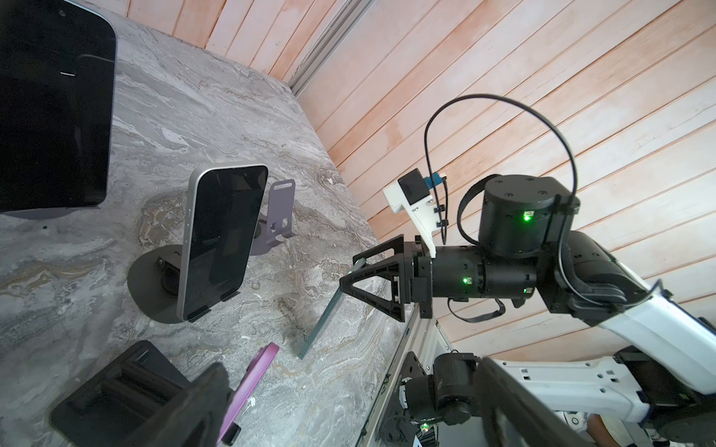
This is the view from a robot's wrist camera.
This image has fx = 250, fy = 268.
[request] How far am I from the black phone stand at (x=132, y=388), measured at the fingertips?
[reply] 19.5cm.
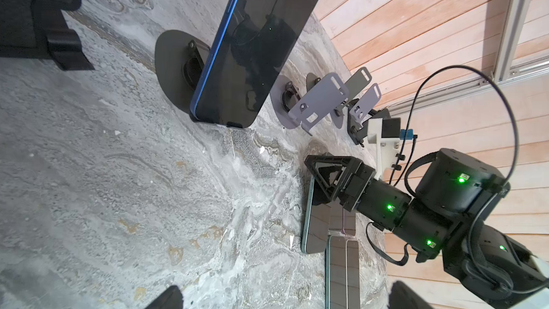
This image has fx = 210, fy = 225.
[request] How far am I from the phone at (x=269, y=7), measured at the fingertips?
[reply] 17.4cm.
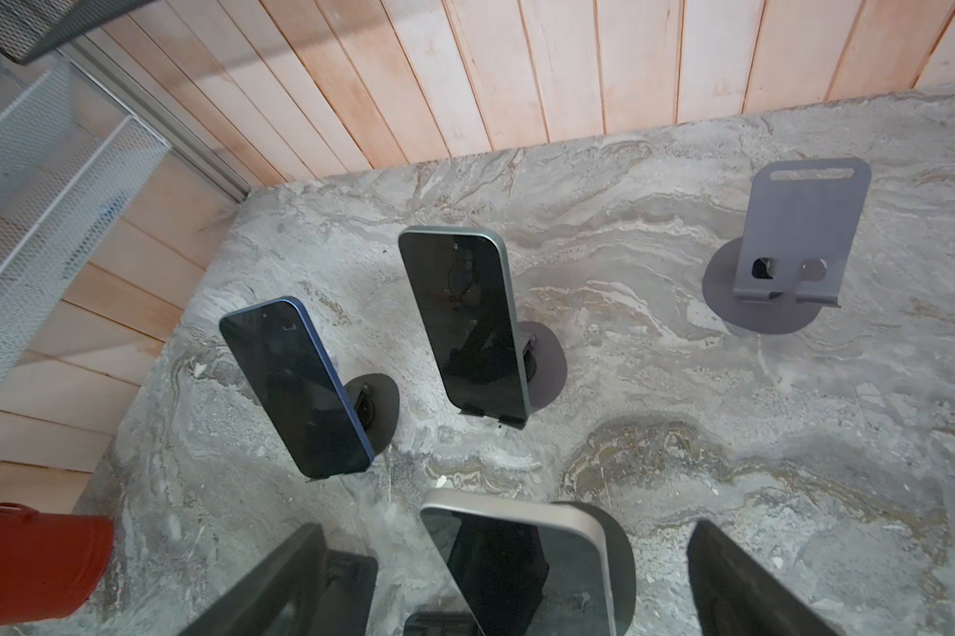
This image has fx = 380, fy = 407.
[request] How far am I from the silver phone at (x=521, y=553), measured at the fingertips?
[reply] 5.3cm.
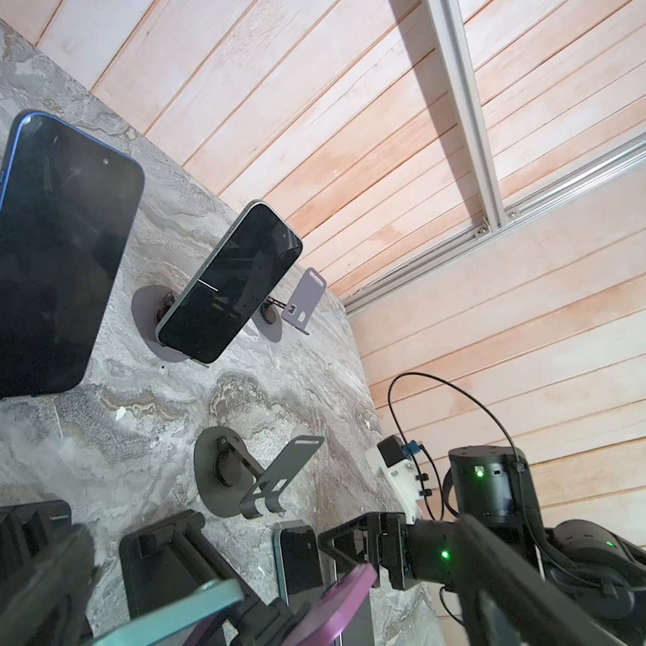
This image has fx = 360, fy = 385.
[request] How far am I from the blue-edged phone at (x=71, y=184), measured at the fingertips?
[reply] 18.1cm.
